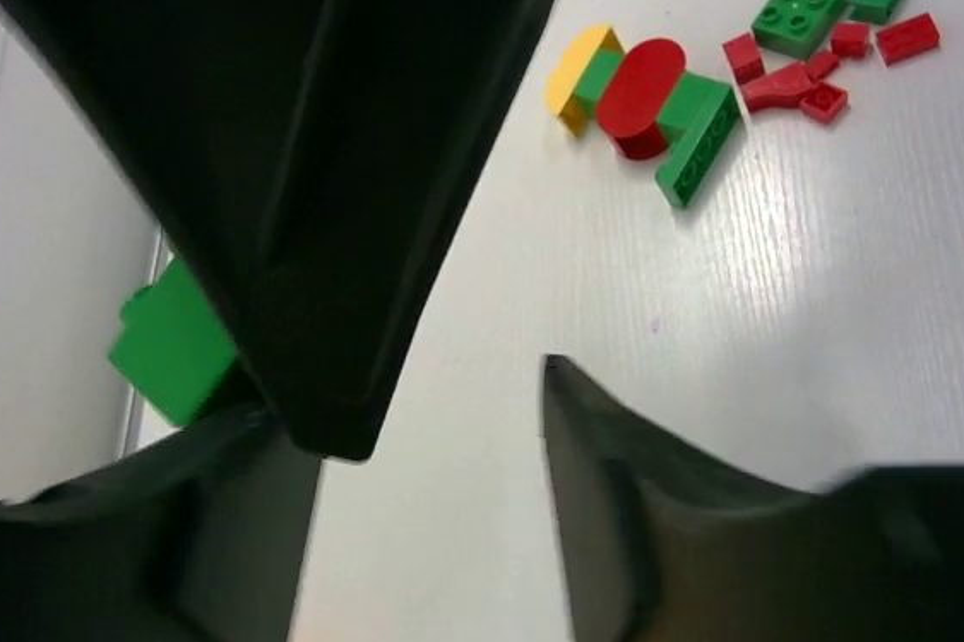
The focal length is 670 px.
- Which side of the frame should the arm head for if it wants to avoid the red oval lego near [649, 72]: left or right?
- Left
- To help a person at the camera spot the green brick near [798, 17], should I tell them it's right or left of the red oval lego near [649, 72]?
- Right
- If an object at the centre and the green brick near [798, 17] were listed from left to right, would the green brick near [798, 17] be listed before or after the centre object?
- After
